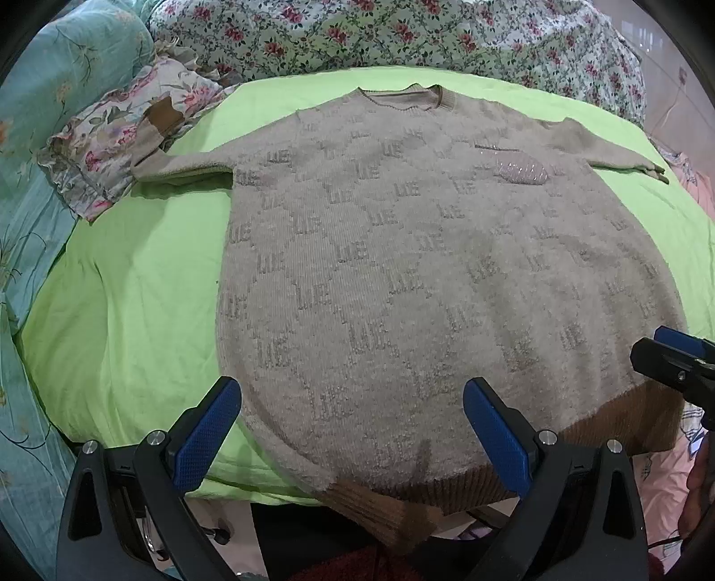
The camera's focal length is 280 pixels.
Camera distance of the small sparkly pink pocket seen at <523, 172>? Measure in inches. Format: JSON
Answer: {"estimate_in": 10.6}
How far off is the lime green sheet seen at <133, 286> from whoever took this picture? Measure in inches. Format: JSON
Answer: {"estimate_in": 8.7}
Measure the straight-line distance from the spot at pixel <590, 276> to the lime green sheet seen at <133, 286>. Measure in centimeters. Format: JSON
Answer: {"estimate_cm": 45.2}
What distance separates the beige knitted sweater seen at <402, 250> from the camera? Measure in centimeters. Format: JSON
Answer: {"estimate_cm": 21.2}
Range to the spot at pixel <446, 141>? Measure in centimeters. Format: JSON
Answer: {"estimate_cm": 30.0}
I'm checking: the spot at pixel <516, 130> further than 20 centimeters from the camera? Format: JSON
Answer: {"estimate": true}
